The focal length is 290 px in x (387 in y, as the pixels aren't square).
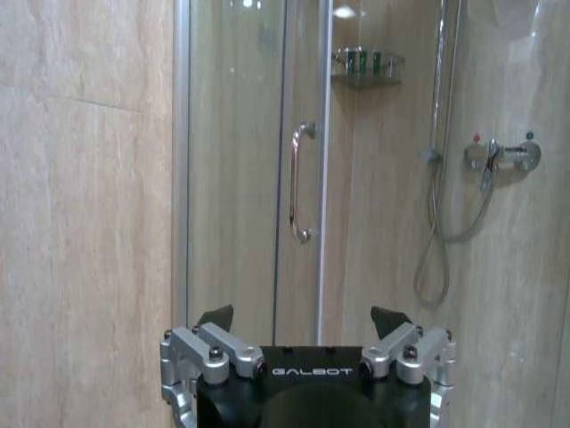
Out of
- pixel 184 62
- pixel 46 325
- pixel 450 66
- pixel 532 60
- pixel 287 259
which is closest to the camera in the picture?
pixel 287 259

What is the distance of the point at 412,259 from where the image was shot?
3.722 feet

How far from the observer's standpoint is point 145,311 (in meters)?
0.73

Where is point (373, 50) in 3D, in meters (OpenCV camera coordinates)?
(0.369, -0.548, 1.232)

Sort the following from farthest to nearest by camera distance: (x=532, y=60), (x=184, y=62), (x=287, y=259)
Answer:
(x=532, y=60), (x=184, y=62), (x=287, y=259)

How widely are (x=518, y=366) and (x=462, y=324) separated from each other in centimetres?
17.2

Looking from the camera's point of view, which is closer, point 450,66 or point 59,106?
point 59,106

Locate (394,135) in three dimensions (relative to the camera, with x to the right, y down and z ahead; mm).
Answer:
(438, -263, 1183)

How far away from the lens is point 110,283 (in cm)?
67.2

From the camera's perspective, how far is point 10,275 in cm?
55.3

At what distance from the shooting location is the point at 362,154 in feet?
4.23

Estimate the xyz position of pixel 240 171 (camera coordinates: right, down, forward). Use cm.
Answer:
(-9.6, -7.4, 58.6)

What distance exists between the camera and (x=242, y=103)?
580 millimetres

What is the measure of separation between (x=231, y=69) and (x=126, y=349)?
0.57 metres

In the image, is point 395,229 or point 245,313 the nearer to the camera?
point 245,313

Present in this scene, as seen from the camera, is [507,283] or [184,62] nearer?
[184,62]

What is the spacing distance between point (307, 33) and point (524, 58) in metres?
0.83

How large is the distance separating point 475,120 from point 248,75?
83.2 cm

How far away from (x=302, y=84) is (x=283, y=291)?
268mm

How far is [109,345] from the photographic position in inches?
26.86

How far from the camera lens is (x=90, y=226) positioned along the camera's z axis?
0.64m

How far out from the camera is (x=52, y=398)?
61.8cm

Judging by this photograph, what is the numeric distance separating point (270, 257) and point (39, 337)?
1.657 ft
